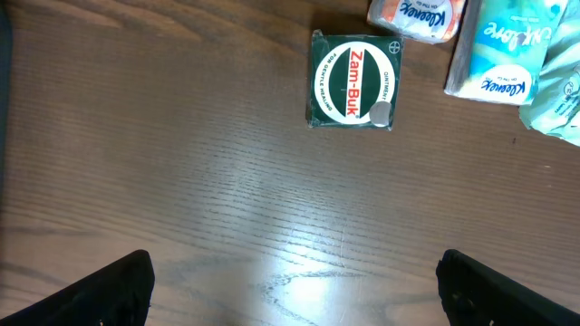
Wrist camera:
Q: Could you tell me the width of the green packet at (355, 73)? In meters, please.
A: Maybe 0.06 meters.
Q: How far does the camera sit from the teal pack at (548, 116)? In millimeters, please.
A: 200 millimeters.
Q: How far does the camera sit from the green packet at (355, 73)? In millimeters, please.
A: About 199 millimeters from the camera.
